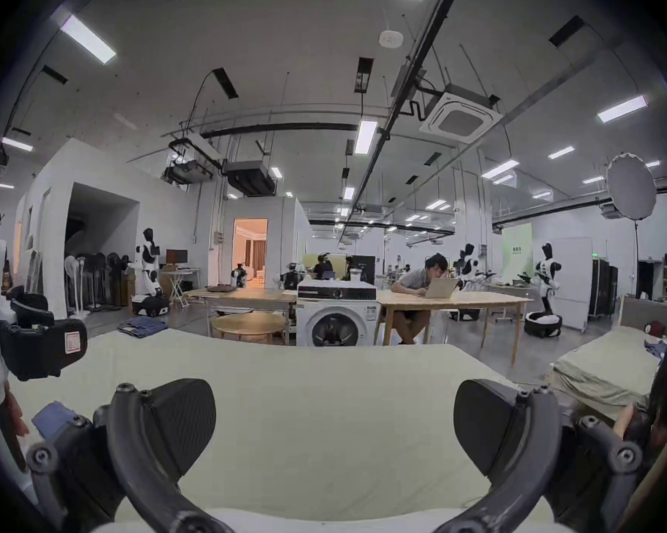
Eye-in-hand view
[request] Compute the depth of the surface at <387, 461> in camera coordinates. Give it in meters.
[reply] 0.33
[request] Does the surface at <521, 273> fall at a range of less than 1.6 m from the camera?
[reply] no
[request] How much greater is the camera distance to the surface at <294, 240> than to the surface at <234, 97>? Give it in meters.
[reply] 2.67
